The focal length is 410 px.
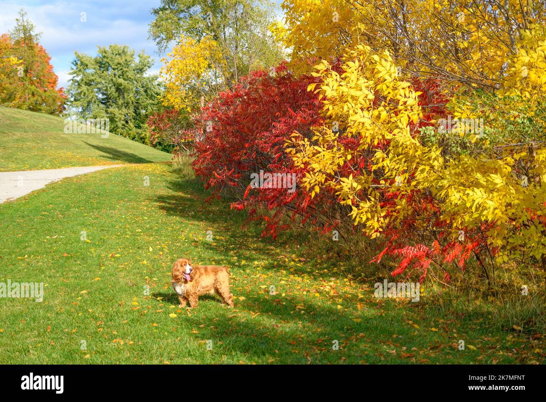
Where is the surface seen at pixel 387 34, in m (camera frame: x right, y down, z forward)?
(1.84, -2.67, 6.66)

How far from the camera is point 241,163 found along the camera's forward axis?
11.2 metres

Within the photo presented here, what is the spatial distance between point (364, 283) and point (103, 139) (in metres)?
33.2

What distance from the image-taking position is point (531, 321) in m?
5.37

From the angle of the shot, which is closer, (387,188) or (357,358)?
(357,358)

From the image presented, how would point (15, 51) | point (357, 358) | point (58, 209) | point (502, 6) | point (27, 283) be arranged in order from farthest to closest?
point (15, 51), point (58, 209), point (27, 283), point (502, 6), point (357, 358)

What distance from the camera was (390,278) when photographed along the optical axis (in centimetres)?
732

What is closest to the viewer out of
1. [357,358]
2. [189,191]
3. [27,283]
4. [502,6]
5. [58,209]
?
[357,358]

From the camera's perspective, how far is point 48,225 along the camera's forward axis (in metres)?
10.4

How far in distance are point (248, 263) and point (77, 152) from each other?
2223 centimetres

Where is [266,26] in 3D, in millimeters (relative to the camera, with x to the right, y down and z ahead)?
(-357, -9540, 22719)

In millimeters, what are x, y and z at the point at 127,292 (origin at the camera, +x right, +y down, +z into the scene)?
(-2264, 1432, 6469)

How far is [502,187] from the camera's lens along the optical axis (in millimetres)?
4023

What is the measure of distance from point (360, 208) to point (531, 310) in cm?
257

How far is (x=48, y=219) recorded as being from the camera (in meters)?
11.0

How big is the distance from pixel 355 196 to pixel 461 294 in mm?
2233

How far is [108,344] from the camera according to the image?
4.70 metres

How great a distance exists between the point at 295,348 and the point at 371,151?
4338 mm

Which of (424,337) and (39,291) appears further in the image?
(39,291)

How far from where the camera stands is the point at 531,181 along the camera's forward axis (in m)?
5.41

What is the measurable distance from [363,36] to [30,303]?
837 cm

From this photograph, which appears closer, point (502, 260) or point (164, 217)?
point (502, 260)

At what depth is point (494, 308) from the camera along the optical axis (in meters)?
5.79
